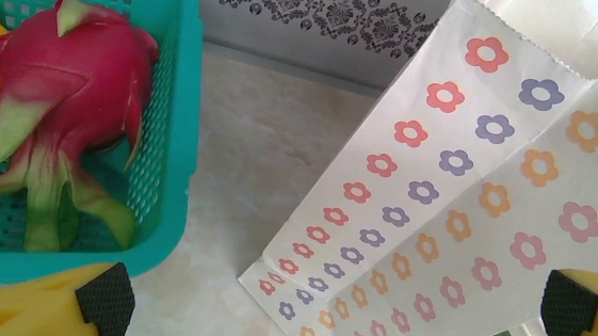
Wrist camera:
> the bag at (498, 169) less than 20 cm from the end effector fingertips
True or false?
True.
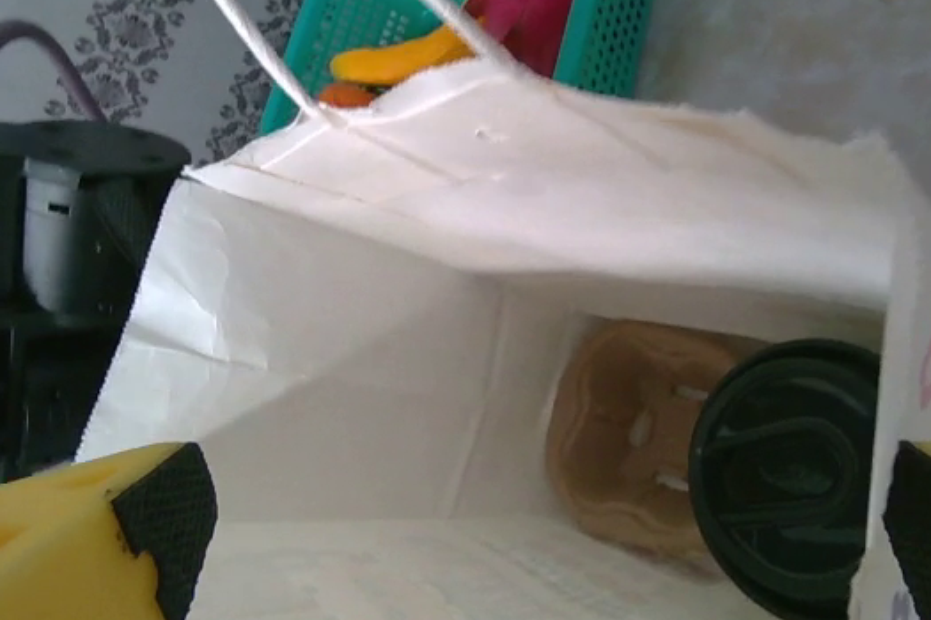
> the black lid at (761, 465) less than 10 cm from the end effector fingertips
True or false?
False.
